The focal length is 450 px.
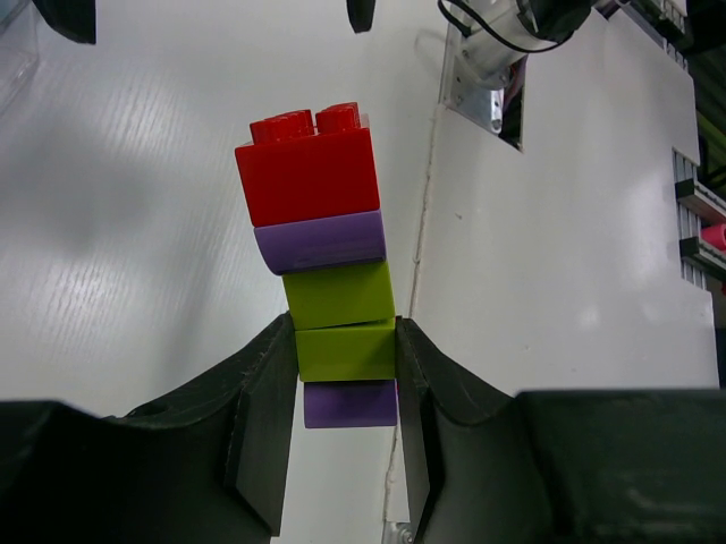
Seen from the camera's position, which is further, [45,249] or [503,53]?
[503,53]

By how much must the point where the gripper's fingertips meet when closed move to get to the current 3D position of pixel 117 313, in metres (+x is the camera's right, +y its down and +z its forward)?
(-0.156, 0.008, 0.137)

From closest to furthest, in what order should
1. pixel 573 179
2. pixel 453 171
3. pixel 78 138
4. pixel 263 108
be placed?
pixel 78 138
pixel 263 108
pixel 453 171
pixel 573 179

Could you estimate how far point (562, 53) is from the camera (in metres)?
0.63

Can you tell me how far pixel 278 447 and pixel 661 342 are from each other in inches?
26.62

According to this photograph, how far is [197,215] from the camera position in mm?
326

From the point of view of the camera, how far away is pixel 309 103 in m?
0.40

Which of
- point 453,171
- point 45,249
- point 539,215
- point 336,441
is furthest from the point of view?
point 539,215

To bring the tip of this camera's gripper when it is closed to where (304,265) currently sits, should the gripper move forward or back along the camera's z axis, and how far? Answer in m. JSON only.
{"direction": "back", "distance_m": 0.033}

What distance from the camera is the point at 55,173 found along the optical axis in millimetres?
283

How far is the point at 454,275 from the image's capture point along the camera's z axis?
1.447 ft

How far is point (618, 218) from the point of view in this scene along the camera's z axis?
627 mm

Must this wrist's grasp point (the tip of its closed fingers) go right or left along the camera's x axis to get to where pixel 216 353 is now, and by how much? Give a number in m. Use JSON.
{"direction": "left", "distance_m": 0.100}

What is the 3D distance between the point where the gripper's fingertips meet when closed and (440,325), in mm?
283

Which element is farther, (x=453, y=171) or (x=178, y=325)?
(x=453, y=171)

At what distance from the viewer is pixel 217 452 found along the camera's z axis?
6.8cm

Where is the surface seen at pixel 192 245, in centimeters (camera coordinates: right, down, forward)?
(-12.6, -1.9, 32.0)

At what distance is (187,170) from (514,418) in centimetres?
33.6

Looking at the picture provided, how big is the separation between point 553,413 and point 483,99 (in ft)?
1.78

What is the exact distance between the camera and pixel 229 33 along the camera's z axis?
36.8 centimetres

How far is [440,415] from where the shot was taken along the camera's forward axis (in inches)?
2.68

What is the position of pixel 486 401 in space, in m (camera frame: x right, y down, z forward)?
(0.021, 0.023, 0.077)

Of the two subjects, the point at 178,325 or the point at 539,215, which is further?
the point at 539,215

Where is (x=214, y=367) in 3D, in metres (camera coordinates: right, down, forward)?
(-0.035, 0.022, 0.101)

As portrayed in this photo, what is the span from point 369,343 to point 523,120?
506 millimetres

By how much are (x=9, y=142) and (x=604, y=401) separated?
0.35 m

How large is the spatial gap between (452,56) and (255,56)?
0.786ft
